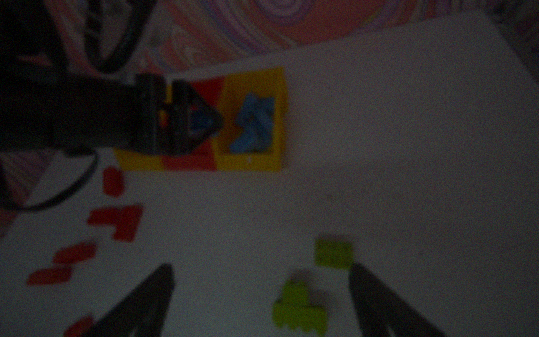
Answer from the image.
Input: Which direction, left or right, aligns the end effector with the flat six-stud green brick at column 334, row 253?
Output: right
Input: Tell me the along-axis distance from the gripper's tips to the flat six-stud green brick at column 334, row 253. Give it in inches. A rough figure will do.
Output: 4 in
